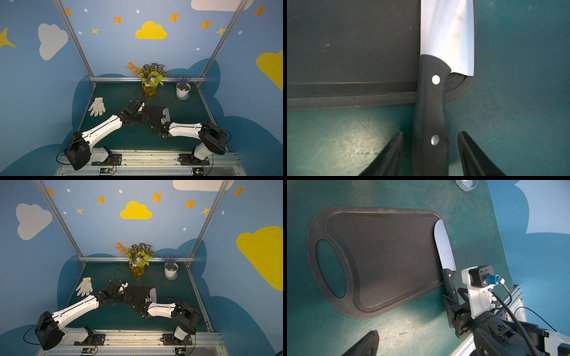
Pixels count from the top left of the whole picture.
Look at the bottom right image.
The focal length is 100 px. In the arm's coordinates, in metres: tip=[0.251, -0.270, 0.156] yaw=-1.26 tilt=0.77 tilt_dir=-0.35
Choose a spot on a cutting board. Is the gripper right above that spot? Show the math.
Cutting board: pixel (387, 255)
Where the gripper would land: (394, 304)
Offset right in the picture ~ -0.020 m
Offset up in the picture ~ 0.099 m
Picture right, in the arm's axes = (cos(yaw), sin(yaw)) = (cos(-1.26), sin(-1.26)) = (0.306, -0.952)
Picture up, in the arm's axes = (-sin(yaw), cos(yaw)) = (0.952, 0.306)
Move = offset right * picture right + offset up * picture up = -0.020 * (0.306, -0.952) + 0.099 * (0.952, 0.306) = (0.088, 0.049) m
Target = tip + move = (0.251, -0.270) + (0.088, 0.049) = (0.339, -0.221) m
Length of the move = sqrt(0.088**2 + 0.049**2) = 0.101 m
Lined up (within 0.02 m)? 0.101 >= 0.02, so no
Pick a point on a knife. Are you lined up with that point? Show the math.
Knife: pixel (445, 248)
Where the gripper would land: (394, 304)
Offset right in the picture ~ 0.137 m
Offset up in the picture ~ 0.139 m
Picture right, in the arm's axes = (cos(yaw), sin(yaw)) = (cos(-1.26), sin(-1.26)) = (0.306, -0.952)
Picture up, in the arm's axes = (-sin(yaw), cos(yaw)) = (0.952, 0.306)
Move = offset right * picture right + offset up * picture up = 0.137 * (0.306, -0.952) + 0.139 * (0.952, 0.306) = (0.174, -0.088) m
Target = tip + move = (0.251, -0.270) + (0.174, -0.088) = (0.425, -0.358) m
Length of the move = sqrt(0.174**2 + (-0.088)**2) = 0.195 m
Lined up (within 0.02 m)? 0.195 >= 0.02, so no
